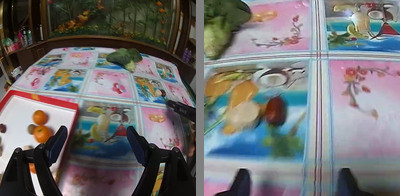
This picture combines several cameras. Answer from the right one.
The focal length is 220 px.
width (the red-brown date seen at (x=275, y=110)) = 1.8 centimetres.
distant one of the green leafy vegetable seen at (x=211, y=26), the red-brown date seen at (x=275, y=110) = The green leafy vegetable.
